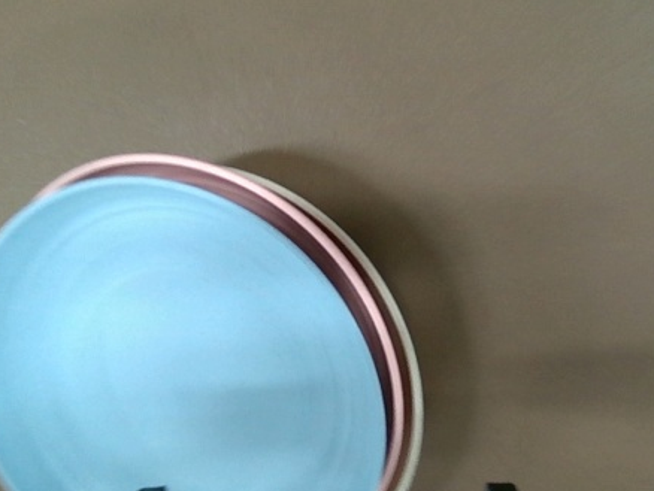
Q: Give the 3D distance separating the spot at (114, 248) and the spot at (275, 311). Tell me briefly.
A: The straight-line distance between the spot at (114, 248) and the spot at (275, 311) is 2.9 inches.
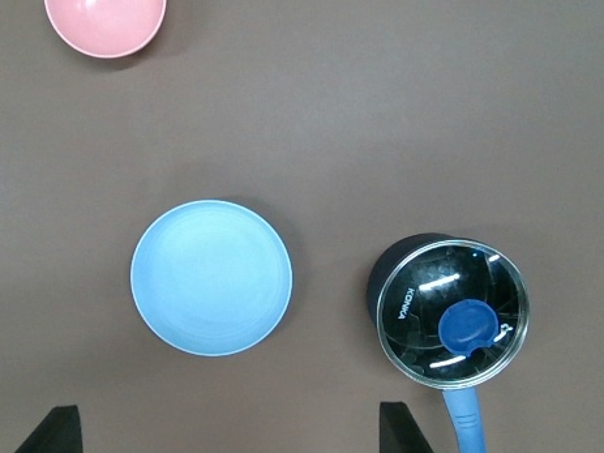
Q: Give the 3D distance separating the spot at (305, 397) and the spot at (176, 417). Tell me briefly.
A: The straight-line distance between the spot at (305, 397) and the spot at (176, 417) is 6.8 inches.
